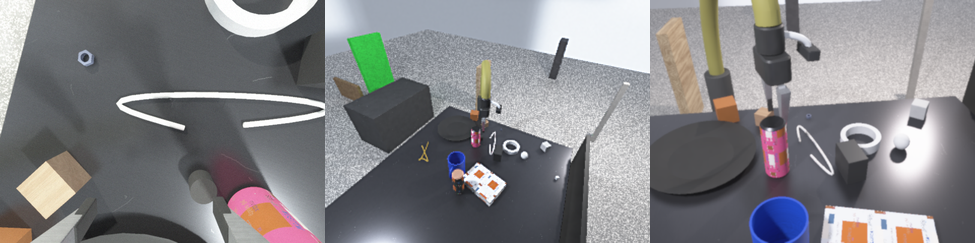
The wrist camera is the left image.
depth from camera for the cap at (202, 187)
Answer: About 20.2cm from the camera.
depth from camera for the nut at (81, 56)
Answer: About 21.4cm from the camera.
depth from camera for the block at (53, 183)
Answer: About 19.4cm from the camera.
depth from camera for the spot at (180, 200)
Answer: About 23.0cm from the camera.
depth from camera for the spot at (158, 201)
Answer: About 23.1cm from the camera.
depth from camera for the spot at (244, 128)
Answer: About 21.8cm from the camera.
